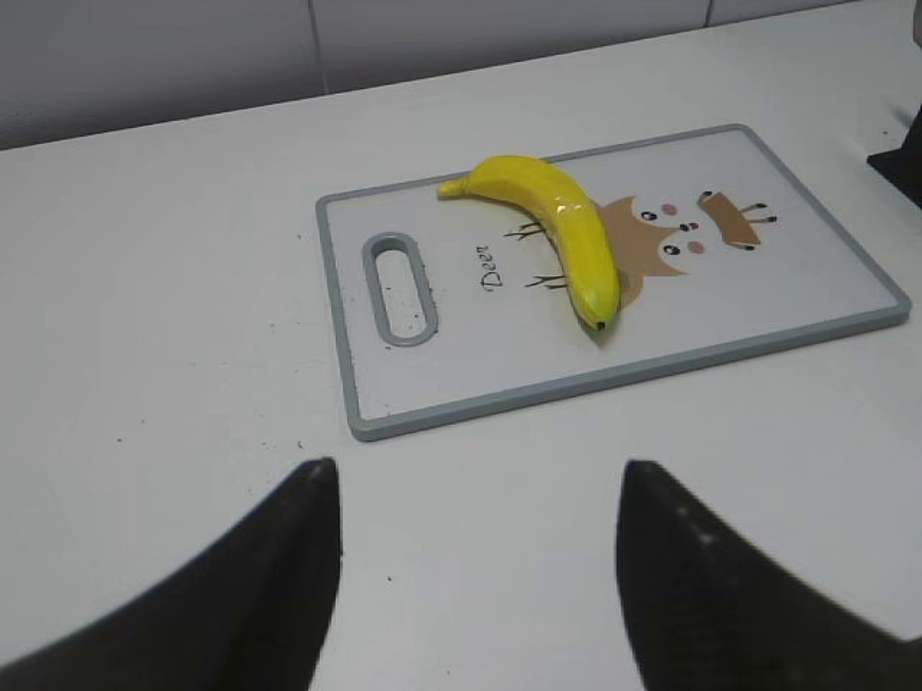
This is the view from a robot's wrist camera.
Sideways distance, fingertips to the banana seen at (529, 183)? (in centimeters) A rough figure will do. right by 4 cm
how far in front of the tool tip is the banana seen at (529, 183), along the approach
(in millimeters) 400 mm
